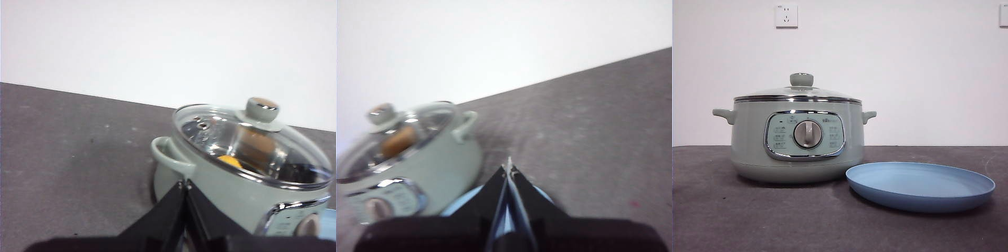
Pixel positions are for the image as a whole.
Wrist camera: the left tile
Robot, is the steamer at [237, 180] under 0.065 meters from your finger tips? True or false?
false

